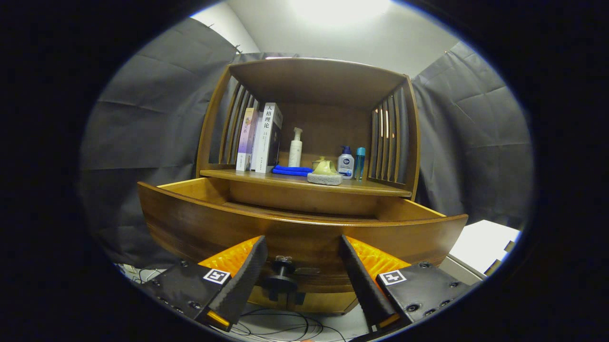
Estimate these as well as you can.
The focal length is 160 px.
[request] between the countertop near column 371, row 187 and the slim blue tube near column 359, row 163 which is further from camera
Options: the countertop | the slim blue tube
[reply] the slim blue tube
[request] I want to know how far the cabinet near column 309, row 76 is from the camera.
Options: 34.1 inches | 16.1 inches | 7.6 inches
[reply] 16.1 inches
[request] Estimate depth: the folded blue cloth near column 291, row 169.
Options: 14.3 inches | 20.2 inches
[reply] 20.2 inches
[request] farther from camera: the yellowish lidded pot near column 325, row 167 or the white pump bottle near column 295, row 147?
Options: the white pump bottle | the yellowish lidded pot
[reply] the white pump bottle
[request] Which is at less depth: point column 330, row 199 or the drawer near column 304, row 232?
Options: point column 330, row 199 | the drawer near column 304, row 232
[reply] the drawer near column 304, row 232
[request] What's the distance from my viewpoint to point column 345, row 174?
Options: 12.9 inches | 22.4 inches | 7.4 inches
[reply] 22.4 inches
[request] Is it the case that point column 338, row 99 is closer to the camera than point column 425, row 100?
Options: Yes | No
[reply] Yes
